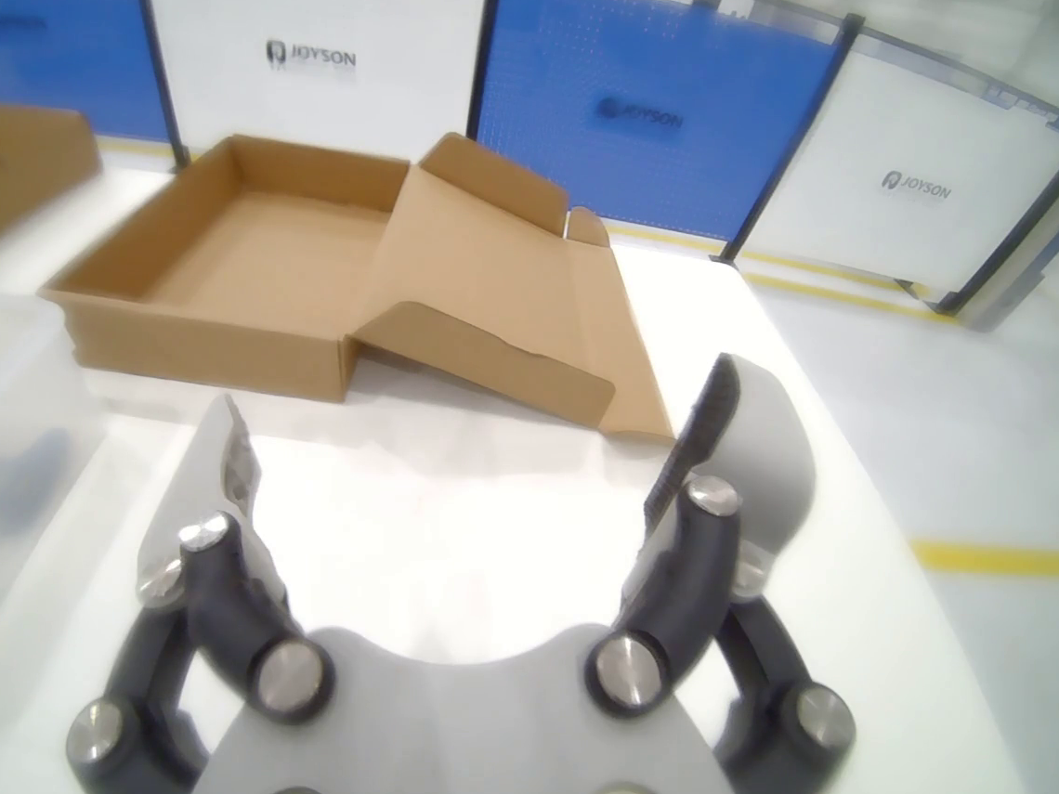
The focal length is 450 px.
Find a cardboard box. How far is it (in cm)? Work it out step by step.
Location: (271, 259)
Endpoints: (112, 235), (624, 295)
Size in pixels = √((624 - 112)² + (295 - 235)²) = 516 px
True size ≈ 48.9 cm
Depth = focal length · true size / size in pixels = 450 · 48.9 / 516 = 42.6 cm
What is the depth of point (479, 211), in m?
0.51
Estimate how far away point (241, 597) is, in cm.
7.0
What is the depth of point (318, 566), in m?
0.26
